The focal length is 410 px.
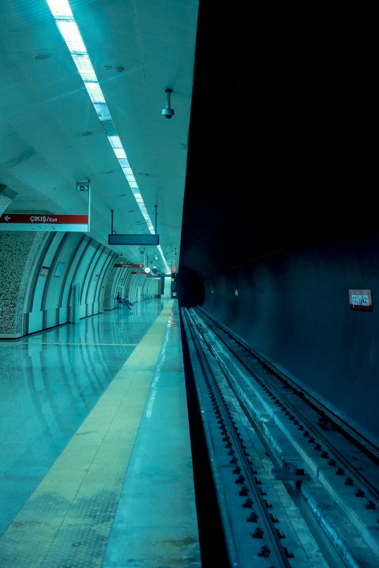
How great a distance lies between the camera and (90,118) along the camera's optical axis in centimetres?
605

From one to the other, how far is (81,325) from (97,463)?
1359cm

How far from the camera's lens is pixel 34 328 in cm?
1364

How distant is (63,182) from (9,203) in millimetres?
1215

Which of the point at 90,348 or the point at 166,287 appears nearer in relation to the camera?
the point at 90,348

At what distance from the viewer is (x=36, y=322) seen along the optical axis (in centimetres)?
1380

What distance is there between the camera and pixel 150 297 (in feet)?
207

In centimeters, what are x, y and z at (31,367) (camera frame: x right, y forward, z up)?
(-312, 812, -164)

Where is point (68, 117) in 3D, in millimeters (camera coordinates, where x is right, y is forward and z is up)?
(-1737, 5918, 2386)

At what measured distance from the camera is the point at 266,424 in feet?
20.3

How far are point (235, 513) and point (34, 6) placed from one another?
4.86 metres

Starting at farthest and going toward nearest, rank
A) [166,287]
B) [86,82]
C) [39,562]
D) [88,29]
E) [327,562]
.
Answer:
[166,287]
[86,82]
[88,29]
[327,562]
[39,562]

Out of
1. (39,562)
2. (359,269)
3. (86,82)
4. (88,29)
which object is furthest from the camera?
(359,269)

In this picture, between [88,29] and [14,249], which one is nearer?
[88,29]

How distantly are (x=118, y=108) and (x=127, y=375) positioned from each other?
4.31 m

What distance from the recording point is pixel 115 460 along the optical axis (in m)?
3.61

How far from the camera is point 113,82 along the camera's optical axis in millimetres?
5023

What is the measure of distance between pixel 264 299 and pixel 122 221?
5.80 m

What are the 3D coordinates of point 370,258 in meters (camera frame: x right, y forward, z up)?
(2.46, 5.59, 0.35)

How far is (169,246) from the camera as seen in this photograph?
76.7 feet

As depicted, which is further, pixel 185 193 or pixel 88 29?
pixel 185 193

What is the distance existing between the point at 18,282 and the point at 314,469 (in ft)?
31.7

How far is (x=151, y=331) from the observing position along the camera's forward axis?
14734mm
